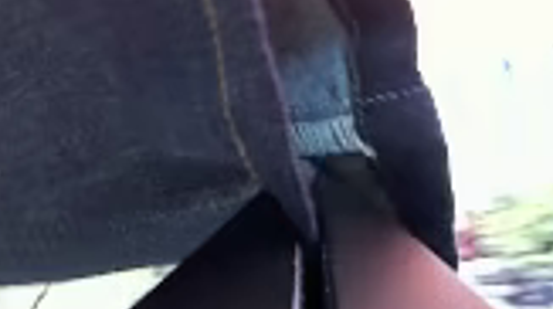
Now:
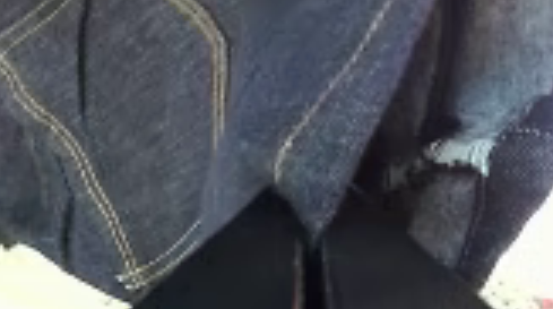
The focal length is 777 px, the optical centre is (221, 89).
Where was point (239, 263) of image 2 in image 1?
on the gripper
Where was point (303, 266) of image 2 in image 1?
on the gripper
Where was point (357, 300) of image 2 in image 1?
on the gripper
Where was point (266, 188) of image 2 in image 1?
on the gripper
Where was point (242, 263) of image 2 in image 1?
on the gripper
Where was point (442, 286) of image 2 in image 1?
on the gripper
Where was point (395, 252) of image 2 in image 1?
on the gripper
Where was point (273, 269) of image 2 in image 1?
on the gripper
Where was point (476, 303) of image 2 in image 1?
on the gripper
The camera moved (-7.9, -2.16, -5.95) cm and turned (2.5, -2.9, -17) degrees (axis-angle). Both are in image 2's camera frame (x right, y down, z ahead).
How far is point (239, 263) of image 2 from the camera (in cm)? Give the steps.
In image 1: it moves with the camera, so can't triangulate
Estimated depth: about 11.6 cm
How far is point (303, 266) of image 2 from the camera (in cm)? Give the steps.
In image 1: it moves with the camera, so can't triangulate
Estimated depth: about 11.8 cm
